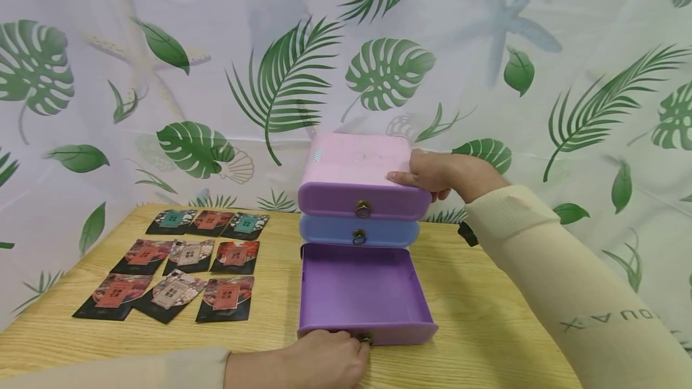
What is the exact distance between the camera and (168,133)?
21.46 inches

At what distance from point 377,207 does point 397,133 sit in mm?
209

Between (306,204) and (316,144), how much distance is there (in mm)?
145

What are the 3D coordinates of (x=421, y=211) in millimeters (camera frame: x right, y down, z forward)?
(131, 30, 433)

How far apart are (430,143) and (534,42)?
23.1 cm

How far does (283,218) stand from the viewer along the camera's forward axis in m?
0.65

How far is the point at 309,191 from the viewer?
0.42 meters

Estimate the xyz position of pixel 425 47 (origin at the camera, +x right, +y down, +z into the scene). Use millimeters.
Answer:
(145, -264, 456)

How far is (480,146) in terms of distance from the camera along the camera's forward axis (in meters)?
0.57

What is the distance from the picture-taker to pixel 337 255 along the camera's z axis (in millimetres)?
540

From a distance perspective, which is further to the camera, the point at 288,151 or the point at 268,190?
the point at 268,190

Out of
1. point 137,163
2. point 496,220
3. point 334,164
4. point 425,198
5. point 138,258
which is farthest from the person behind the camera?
point 137,163

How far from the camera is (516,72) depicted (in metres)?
0.47

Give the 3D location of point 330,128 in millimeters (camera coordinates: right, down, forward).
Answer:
(-13, -144, 555)

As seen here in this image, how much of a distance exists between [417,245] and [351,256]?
0.17 m

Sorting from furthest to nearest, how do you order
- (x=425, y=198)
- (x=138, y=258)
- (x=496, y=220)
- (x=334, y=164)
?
(x=138, y=258) → (x=334, y=164) → (x=425, y=198) → (x=496, y=220)

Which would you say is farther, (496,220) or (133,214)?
(133,214)

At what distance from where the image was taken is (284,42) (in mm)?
447

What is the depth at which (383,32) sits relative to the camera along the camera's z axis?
1.459ft

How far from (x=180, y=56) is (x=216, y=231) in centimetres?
37.1

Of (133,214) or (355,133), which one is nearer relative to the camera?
(355,133)

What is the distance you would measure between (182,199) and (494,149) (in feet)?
2.32

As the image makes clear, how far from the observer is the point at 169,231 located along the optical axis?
0.60 meters
